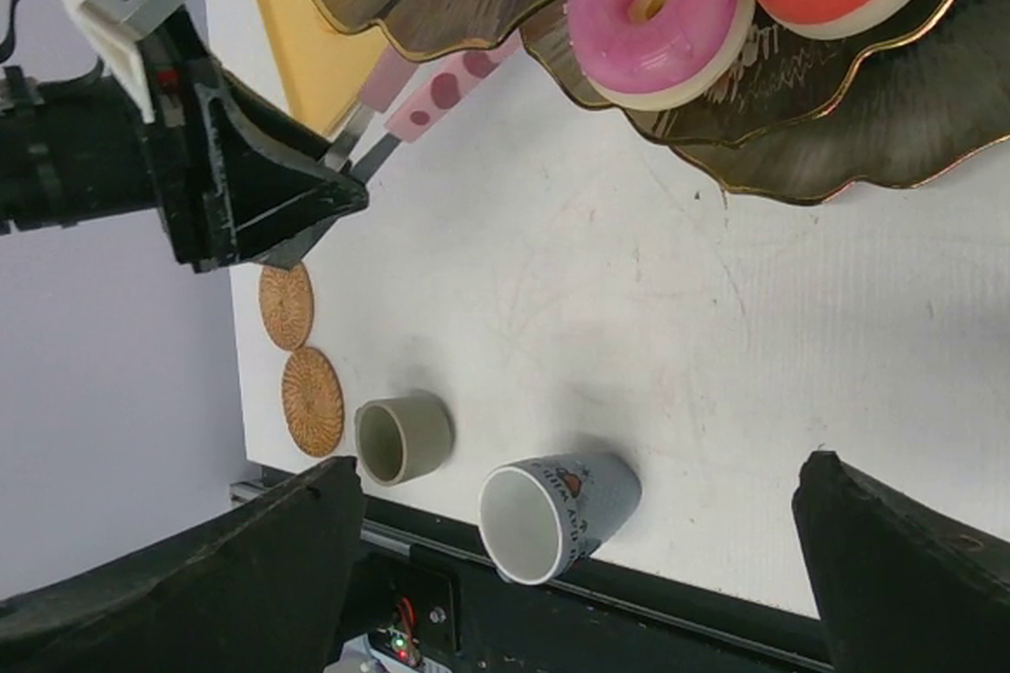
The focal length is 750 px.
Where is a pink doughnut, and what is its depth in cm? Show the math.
Location: (662, 9)
Edges: (570, 33), (747, 33)
Apparent size = 747 − 570 = 177 px
Real size ≈ 6.2 cm
Depth = focal length × real size / apparent size = 750 × 6.2 / 177 = 26.3 cm
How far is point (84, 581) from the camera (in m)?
0.086
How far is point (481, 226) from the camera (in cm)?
54.0
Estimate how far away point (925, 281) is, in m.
0.349
